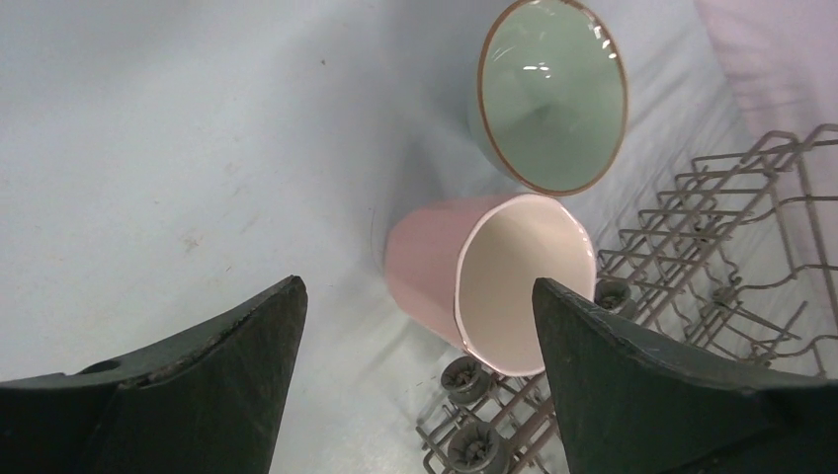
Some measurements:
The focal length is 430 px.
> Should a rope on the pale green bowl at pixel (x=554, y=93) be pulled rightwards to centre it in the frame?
no
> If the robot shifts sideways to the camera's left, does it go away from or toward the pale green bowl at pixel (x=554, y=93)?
away from
